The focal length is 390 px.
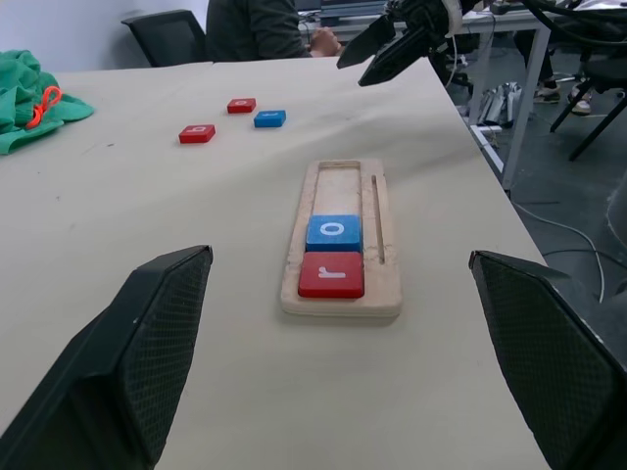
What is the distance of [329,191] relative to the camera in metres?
0.274

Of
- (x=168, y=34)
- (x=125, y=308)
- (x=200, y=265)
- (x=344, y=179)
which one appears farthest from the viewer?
(x=168, y=34)

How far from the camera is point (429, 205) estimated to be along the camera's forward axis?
0.264 meters

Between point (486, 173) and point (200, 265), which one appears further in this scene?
point (486, 173)

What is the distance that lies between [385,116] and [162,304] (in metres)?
0.379

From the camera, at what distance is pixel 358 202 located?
25.9 cm

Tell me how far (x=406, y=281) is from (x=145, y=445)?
0.163 meters

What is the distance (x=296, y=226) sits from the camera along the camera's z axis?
23.8 cm

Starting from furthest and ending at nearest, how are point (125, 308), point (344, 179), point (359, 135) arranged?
1. point (359, 135)
2. point (344, 179)
3. point (125, 308)

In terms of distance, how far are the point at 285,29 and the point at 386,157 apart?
0.783m

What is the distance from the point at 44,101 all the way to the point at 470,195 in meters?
0.493

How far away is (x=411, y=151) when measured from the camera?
1.093 feet

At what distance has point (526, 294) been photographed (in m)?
0.076

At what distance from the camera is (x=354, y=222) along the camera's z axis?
22.7 cm

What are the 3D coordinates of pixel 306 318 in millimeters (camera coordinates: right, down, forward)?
(-5, 40, 189)

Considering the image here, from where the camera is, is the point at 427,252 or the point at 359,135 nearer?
the point at 427,252

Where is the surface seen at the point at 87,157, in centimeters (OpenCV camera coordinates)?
(-22.8, -8.1, 38.0)

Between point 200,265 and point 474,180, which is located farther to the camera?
point 474,180

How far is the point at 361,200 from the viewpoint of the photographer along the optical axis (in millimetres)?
260

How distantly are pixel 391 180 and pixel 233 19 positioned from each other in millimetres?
882

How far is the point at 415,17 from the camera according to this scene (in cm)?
33.3

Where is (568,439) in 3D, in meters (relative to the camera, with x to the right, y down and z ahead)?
(0.042, 0.034, 0.063)

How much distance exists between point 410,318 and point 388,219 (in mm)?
71
